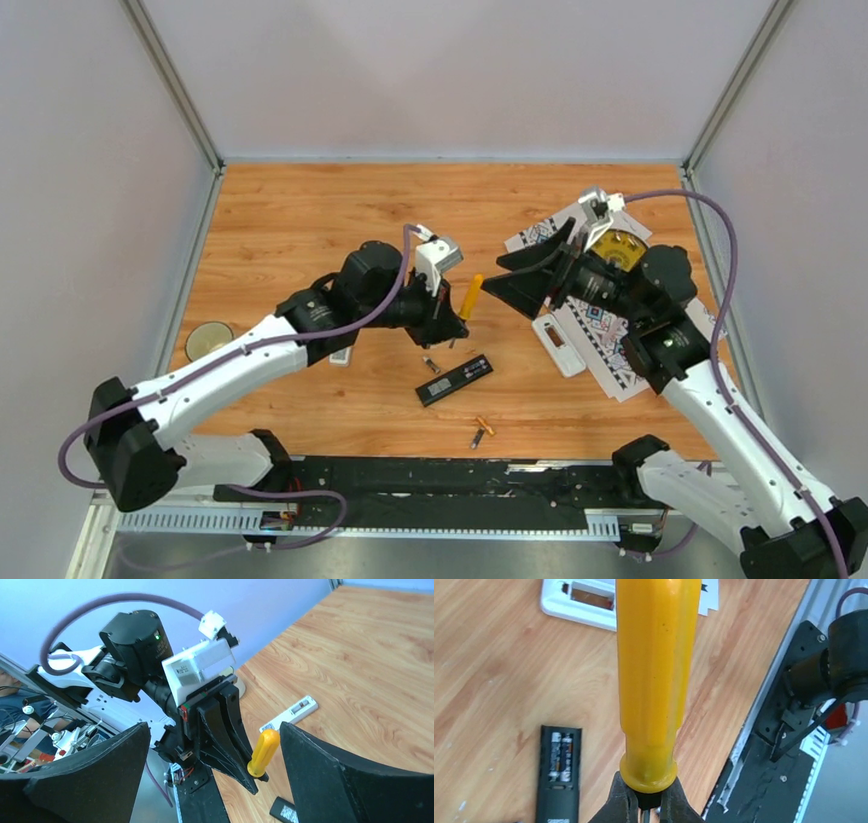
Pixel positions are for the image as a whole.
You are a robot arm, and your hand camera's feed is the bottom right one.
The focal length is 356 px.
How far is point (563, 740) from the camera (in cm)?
34.0
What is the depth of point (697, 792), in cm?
40.0
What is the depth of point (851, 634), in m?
0.361
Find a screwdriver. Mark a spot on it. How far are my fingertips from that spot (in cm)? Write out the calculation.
Where the fingertips would meet: pixel (649, 778), depth ≈ 14.9 cm
Screwdriver: pixel (656, 660), depth ≈ 7.8 cm
Forward = object depth - fingertip depth = 7.8 - 14.9 = -7.1 cm
Right of the fingertips ≈ 0.2 cm
Down from the fingertips ≈ -3.4 cm
Straight-line distance = √(forward² + right² + down²) = √((-7.1)² + 0.2² + (-3.4)²) = 7.9 cm
